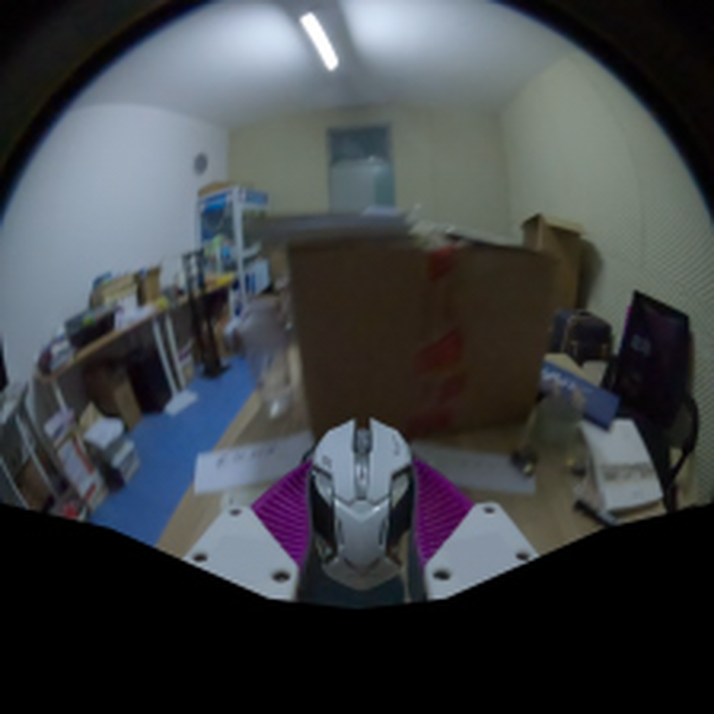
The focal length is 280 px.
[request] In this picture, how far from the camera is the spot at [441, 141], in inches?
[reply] approximately 109.3 in
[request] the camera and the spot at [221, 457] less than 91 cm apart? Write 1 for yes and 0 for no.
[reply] 1
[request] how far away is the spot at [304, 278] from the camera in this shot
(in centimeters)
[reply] approximately 33.6 cm
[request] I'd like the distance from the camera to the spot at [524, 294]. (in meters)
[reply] approximately 0.354 m
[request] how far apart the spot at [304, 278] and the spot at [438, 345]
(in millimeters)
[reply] approximately 201 mm
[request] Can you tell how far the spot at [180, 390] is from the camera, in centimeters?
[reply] approximately 201.4 cm
